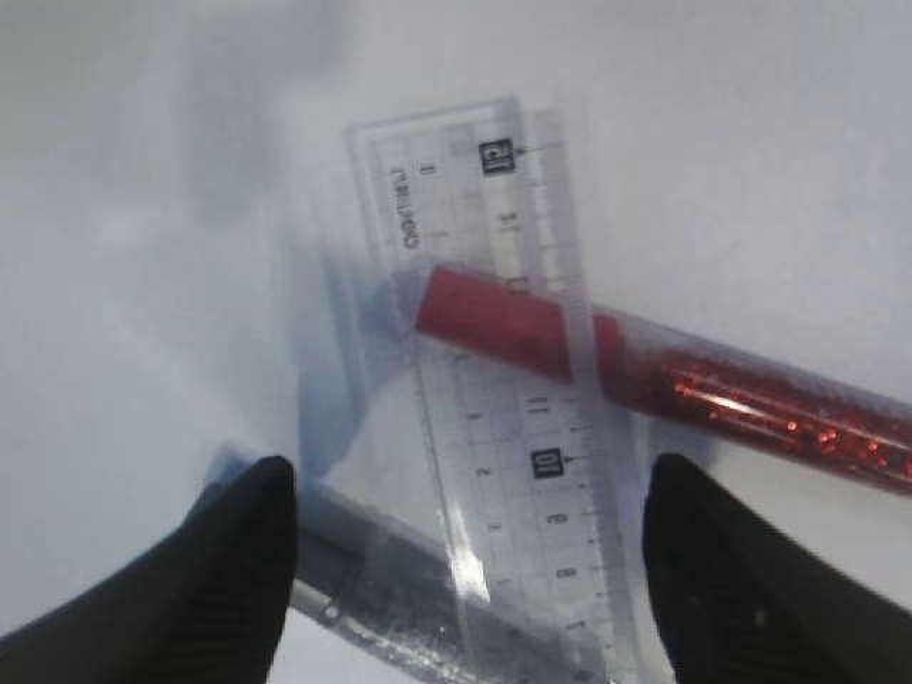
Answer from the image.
Taken left-right from the claw, the silver glue tube seen at (386, 606) is located 1.5 cm to the left.
In the left-right direction, the red glitter glue tube seen at (684, 386) is displaced from the claw by 3.6 cm to the right.
